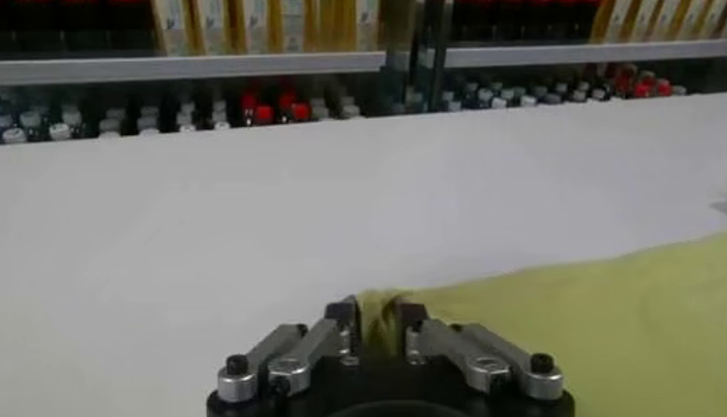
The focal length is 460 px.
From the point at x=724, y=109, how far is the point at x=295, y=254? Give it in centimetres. About 55.6 cm.
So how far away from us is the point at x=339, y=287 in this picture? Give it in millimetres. Roughly 246 mm.
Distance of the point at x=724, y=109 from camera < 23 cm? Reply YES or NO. NO
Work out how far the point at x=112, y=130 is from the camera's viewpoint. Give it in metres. Roughly 0.874 m.
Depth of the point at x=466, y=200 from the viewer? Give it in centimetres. I'd say 33.2 cm.
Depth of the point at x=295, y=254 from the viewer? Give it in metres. Estimated at 0.266 m.
